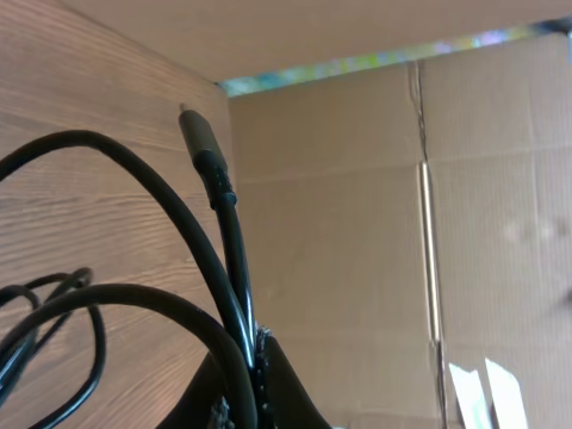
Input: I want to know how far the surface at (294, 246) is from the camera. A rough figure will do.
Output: 36 inches
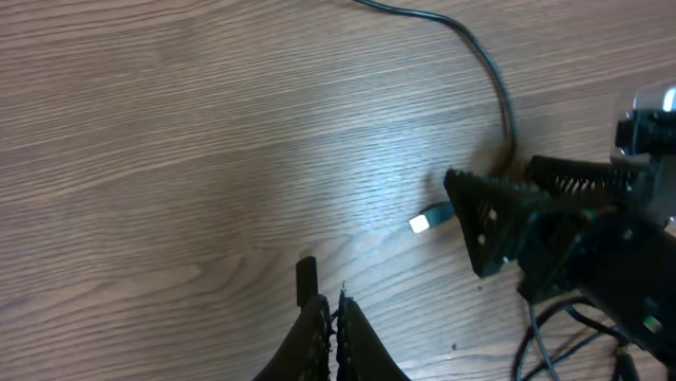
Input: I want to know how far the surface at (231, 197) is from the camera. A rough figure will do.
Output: 12 inches
